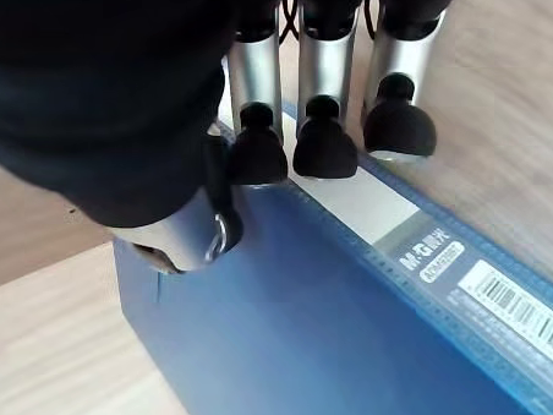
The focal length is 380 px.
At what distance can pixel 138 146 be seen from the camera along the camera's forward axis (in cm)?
7.1

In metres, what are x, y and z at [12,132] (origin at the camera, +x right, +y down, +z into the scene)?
(-0.043, -0.012, 0.060)

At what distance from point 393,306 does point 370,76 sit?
8.0 cm

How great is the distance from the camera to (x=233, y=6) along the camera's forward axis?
2.56 inches

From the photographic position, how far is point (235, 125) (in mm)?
146

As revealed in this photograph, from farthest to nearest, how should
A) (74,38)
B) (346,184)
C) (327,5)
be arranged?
(346,184) > (327,5) > (74,38)

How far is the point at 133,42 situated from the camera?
5.5 cm

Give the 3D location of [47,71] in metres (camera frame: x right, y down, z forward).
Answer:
(-0.032, -0.019, 0.052)

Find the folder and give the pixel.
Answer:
(359, 326)

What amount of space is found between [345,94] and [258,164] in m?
0.043

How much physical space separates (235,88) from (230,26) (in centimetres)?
7.5

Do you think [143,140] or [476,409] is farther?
[476,409]

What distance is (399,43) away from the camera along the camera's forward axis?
0.424 feet

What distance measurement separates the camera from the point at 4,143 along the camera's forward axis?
6.4 centimetres

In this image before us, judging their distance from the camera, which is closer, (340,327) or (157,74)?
(157,74)

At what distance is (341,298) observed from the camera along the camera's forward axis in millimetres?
129

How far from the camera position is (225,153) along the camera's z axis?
0.439 feet
